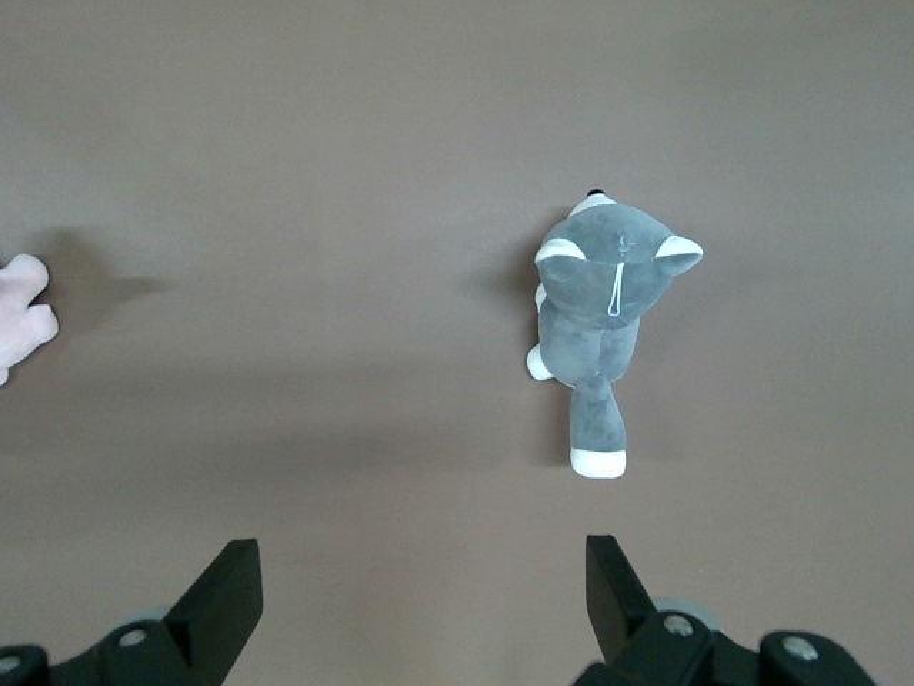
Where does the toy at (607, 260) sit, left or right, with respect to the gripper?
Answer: Right.
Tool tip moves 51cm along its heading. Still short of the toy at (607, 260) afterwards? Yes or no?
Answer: No.
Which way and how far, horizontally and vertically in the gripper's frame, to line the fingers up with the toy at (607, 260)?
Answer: Right 13.5cm and up 9.5cm.
